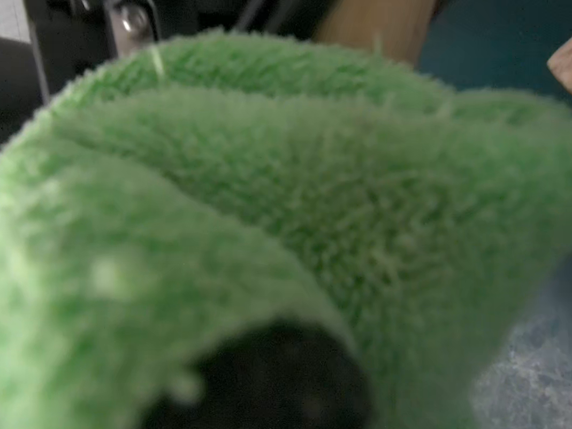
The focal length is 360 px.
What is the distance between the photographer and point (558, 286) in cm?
17.8

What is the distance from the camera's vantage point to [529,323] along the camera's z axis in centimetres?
18.6

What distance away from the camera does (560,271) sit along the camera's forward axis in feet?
0.58

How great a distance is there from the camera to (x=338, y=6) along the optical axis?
0.201ft

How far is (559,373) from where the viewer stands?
17.7 centimetres

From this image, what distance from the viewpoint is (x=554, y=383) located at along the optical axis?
17.8cm

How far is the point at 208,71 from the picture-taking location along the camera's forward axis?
5.9 centimetres
